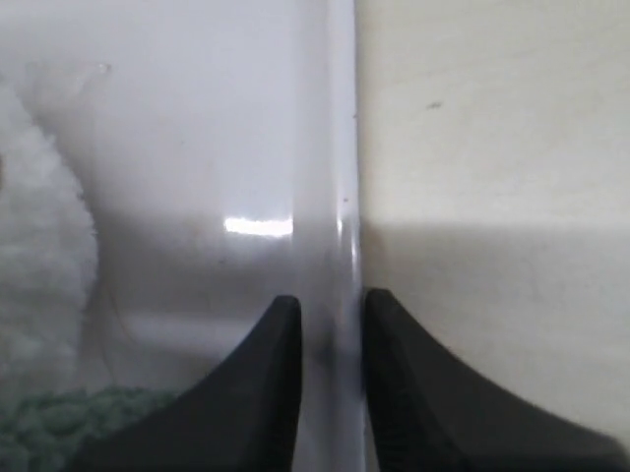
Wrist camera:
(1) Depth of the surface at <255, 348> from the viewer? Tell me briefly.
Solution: The surface at <255, 348> is at a depth of 0.089 m.
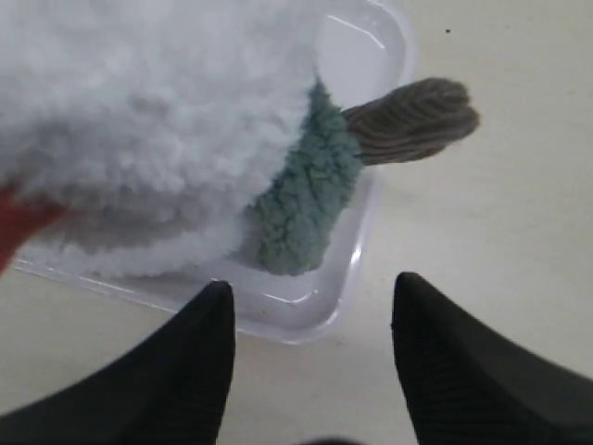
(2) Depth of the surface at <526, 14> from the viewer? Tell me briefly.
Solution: The surface at <526, 14> is at a depth of 0.297 m.
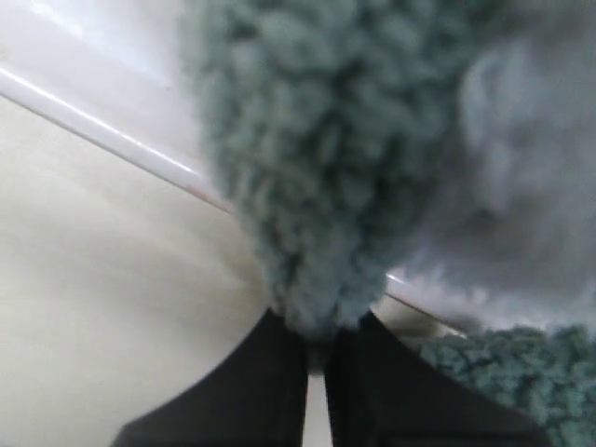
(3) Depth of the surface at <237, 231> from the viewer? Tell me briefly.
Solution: The surface at <237, 231> is at a depth of 0.127 m.
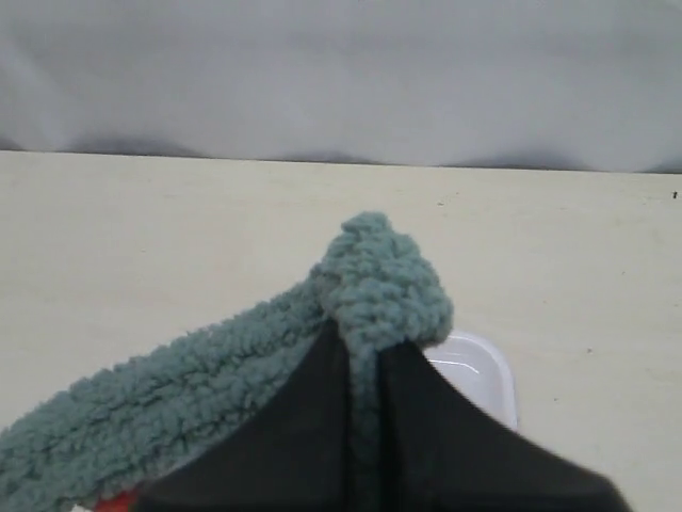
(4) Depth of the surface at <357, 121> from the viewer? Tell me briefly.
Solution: The surface at <357, 121> is at a depth of 0.432 m.
